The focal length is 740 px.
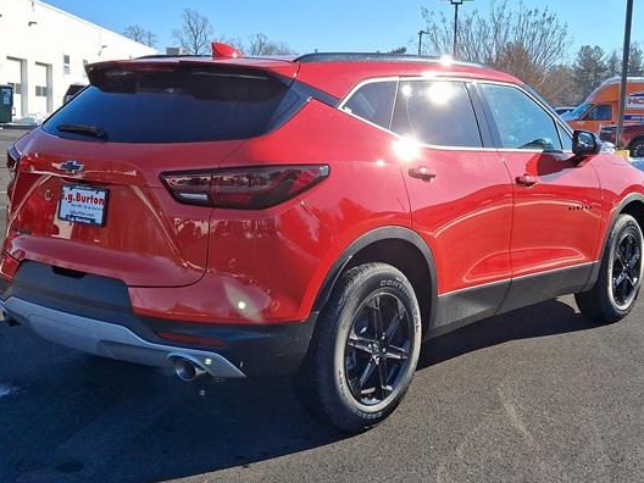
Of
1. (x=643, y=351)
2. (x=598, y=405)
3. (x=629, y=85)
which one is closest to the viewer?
(x=598, y=405)

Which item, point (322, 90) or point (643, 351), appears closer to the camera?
point (322, 90)

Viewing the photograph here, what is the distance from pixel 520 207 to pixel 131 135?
93.9 inches

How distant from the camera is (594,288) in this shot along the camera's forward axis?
5.53 metres

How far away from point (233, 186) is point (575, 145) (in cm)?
287

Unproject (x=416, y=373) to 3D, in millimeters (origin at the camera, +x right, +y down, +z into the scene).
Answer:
(578, 810, 4499)

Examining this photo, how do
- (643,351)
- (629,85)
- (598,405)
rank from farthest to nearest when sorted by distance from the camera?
(629,85)
(643,351)
(598,405)

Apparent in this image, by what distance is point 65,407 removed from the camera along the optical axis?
12.6ft

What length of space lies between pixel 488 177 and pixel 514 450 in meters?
1.55

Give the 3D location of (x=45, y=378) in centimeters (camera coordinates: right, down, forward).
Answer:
(-160, 79, 424)

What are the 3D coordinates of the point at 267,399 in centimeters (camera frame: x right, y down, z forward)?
(-30, 87, 406)

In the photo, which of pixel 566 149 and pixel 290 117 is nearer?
pixel 290 117

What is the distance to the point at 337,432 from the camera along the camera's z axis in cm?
363

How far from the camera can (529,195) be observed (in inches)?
180

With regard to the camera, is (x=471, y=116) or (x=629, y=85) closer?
(x=471, y=116)

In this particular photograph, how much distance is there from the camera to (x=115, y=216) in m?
3.25

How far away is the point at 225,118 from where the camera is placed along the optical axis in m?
3.26

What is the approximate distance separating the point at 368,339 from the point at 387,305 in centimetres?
21

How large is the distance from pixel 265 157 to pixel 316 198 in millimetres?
300

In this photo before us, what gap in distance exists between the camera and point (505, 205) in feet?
14.3

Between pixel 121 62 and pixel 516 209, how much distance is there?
2.41m

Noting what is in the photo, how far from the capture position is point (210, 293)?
310 centimetres

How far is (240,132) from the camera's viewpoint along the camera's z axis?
318cm
